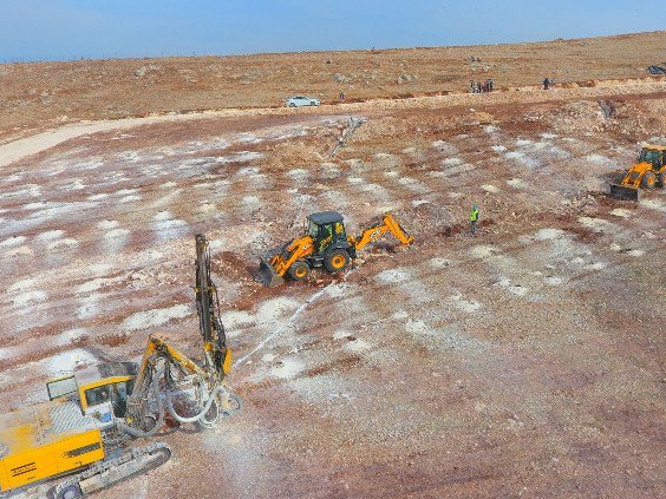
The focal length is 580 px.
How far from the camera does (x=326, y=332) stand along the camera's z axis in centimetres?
1729

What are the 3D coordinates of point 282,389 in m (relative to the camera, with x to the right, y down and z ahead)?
(-1.29, 3.59, 14.68)

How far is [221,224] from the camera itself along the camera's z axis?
80.1ft

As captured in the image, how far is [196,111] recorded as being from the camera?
45.1 m

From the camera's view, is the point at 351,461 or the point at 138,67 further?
the point at 138,67

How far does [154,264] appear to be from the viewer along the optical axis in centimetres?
2124

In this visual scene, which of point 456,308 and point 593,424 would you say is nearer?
point 593,424

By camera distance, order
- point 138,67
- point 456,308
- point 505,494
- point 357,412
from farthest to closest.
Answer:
point 138,67 → point 456,308 → point 357,412 → point 505,494

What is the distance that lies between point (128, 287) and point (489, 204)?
16011 millimetres

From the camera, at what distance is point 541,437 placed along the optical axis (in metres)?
13.0

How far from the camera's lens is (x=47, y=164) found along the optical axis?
1325 inches

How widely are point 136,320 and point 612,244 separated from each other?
17722 mm

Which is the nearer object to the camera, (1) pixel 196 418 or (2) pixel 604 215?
(1) pixel 196 418

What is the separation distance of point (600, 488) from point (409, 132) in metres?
26.9

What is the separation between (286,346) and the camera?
16.6 meters

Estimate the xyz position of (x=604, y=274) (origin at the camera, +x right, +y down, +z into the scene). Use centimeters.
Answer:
(935, 86, 2035)

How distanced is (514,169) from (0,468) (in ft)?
87.7

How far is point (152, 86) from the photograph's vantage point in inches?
2325

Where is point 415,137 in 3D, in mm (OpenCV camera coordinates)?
(4922, -6754, 35032)

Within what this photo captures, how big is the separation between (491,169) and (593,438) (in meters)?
19.5

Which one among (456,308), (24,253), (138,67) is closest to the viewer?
(456,308)

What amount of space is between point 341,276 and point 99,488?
36.6 feet

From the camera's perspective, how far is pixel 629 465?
12.2m
